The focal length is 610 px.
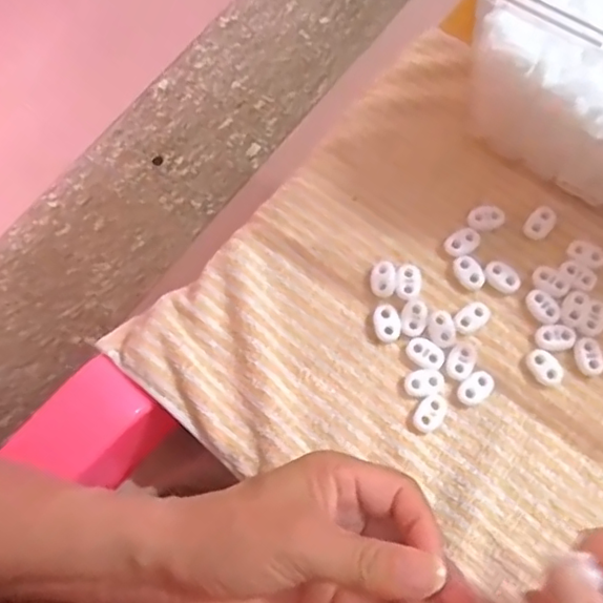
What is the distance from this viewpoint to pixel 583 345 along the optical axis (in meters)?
0.352

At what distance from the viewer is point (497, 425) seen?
13.59 inches

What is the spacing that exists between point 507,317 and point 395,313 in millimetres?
67

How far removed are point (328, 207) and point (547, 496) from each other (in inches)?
8.34

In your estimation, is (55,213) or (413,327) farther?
(55,213)

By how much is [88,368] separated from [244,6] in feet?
2.958

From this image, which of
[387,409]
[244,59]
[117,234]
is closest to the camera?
[387,409]

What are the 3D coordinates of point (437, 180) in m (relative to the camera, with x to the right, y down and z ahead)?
(0.088, -0.079, 0.397)

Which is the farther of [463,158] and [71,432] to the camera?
[463,158]

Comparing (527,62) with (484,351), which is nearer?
(527,62)

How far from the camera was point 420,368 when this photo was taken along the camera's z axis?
0.354 metres

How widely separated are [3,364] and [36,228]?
213mm

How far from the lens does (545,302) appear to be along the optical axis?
361 millimetres

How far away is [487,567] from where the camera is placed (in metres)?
0.323

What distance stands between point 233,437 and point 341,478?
81 mm

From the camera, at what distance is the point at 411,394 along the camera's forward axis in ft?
1.146

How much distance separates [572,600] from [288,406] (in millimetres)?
172

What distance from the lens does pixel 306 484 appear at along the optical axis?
287 mm

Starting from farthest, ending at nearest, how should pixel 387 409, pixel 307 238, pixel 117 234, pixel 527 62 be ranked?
pixel 117 234 → pixel 307 238 → pixel 387 409 → pixel 527 62

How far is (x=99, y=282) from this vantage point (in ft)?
3.032

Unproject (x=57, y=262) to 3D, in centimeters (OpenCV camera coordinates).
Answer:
(-37.3, -6.0, 93.1)

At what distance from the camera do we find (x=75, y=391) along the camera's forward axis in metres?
0.361

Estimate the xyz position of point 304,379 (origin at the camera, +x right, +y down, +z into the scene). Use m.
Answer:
(0.002, 0.046, 0.360)
